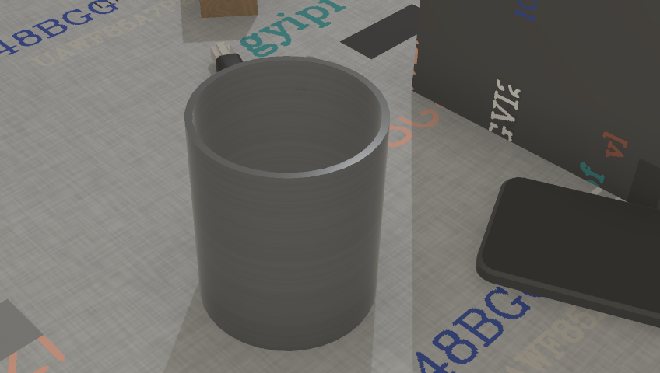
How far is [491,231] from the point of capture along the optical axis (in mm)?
445

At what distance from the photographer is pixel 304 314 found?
0.386 metres

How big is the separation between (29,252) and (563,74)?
263 mm

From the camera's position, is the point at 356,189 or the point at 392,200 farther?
the point at 392,200

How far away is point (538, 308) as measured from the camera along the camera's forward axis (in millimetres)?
421

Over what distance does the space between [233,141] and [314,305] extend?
0.262 ft

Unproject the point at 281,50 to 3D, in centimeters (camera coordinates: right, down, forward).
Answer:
(-2.9, -8.0, 57.2)

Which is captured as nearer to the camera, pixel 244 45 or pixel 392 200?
pixel 392 200

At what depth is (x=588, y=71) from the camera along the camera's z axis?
454 millimetres

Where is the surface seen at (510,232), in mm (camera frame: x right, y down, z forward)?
(83, 21, 445)

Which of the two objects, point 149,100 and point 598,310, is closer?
point 598,310

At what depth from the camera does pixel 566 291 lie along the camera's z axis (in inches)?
16.50

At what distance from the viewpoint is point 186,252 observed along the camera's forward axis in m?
0.442

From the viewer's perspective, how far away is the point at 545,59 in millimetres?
468

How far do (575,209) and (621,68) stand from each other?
6.9cm

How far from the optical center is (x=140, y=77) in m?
0.547

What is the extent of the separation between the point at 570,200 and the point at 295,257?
0.535ft

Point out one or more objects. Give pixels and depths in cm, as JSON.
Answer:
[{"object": "mug", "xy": [286, 226], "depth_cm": 35.4}]
